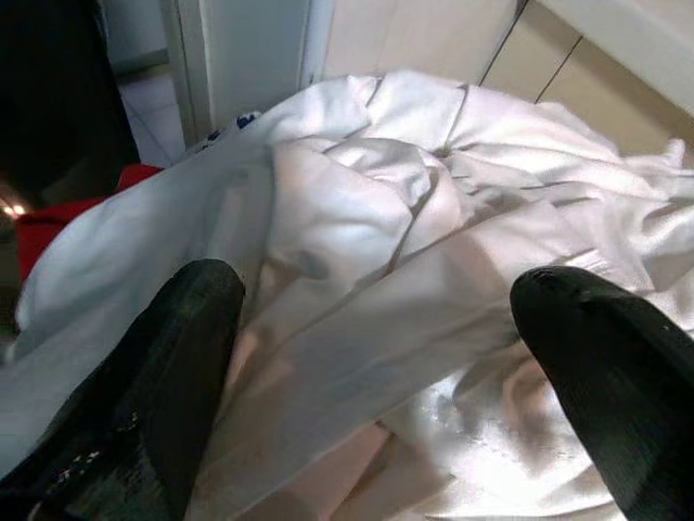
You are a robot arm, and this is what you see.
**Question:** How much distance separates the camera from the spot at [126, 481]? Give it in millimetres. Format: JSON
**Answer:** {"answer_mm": 56}

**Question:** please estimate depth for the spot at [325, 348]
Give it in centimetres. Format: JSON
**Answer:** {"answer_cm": 10}

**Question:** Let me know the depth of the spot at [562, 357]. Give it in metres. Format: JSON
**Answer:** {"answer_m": 0.08}

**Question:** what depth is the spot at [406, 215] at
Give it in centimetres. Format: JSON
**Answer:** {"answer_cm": 13}

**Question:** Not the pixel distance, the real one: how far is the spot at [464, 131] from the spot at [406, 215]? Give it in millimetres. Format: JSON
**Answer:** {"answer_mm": 104}

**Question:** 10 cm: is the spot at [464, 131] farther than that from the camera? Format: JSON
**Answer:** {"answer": true}

